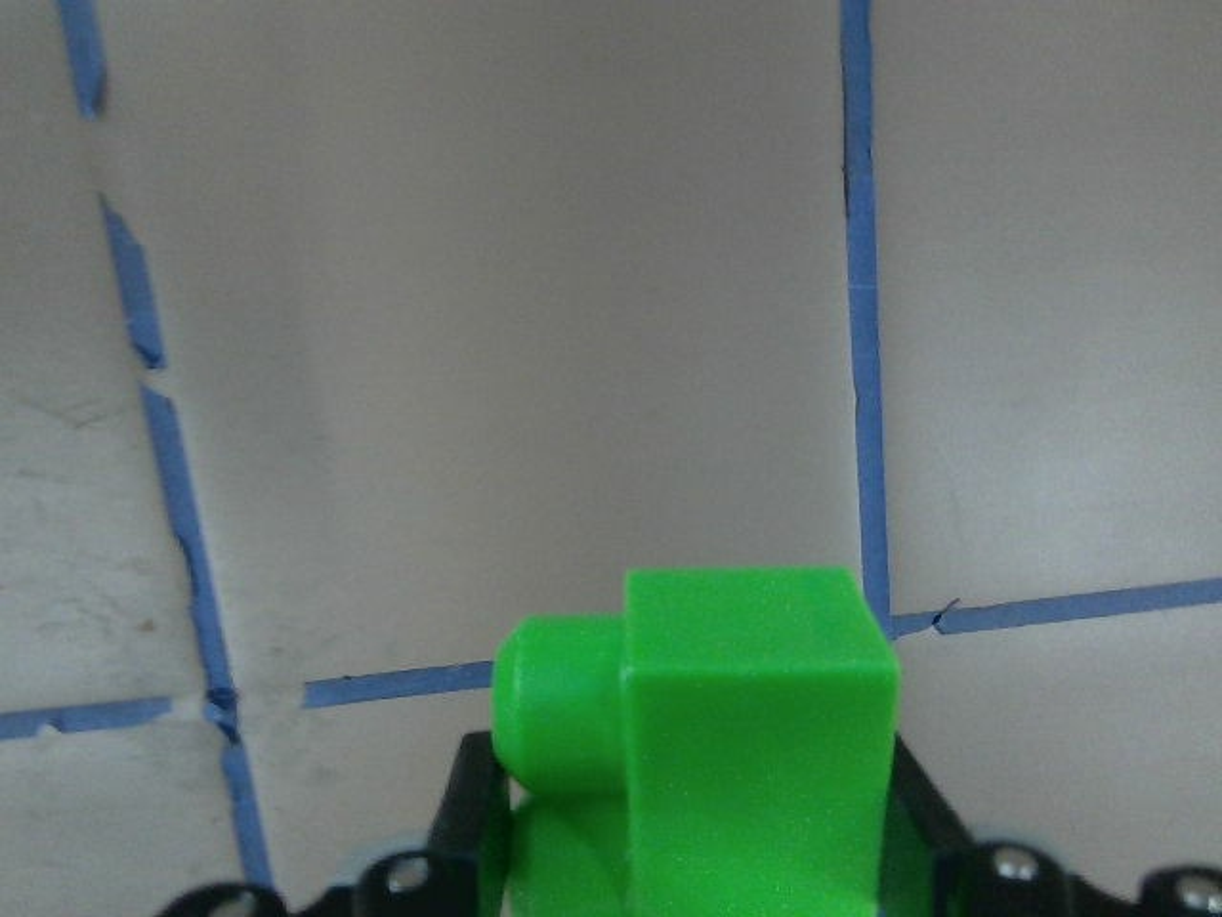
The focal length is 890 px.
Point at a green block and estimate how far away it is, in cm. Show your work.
Position in the image: (701, 736)
Opposite edges: (495, 743), (892, 743)
Span in the image = 892 - 495 = 397 px
Real span ≈ 5.9 cm
Distance = focal length * real span / span in the image = 890 * 5.9 / 397 = 13.2 cm
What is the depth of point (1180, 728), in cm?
35.3
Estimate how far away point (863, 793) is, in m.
0.127
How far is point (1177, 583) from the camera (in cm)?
33.9
